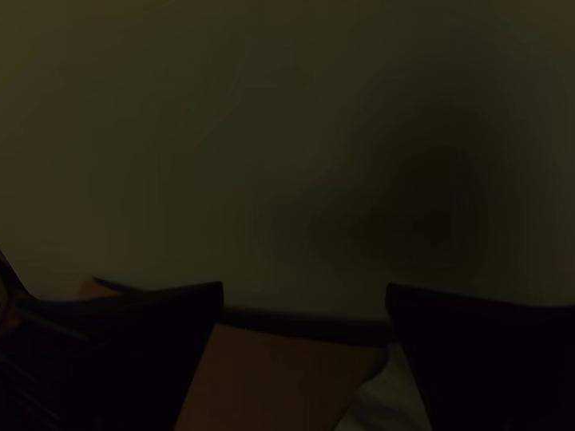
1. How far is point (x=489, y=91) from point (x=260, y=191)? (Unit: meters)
Around 0.174 m, point to point.
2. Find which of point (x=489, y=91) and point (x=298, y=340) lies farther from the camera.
My answer is point (x=298, y=340).
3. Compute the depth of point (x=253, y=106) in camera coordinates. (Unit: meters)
Roughly 0.153 m.
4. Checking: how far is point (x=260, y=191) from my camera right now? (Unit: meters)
Its depth is about 0.196 m.
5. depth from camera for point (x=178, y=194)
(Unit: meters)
0.203 m.
